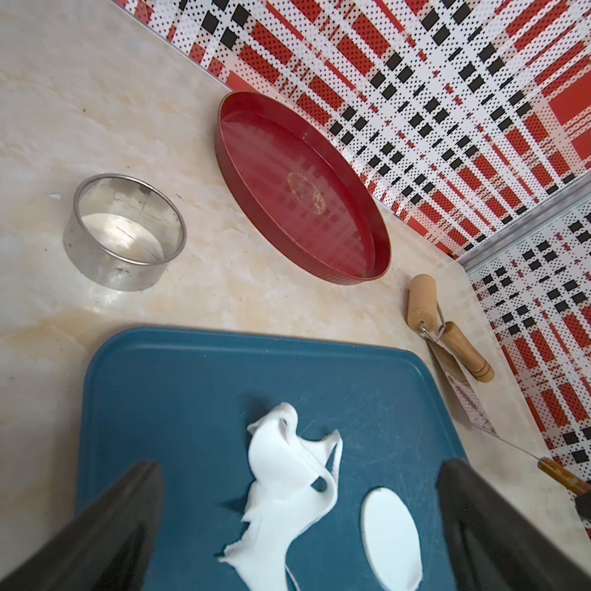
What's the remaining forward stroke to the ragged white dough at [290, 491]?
approx. 7.7 centimeters
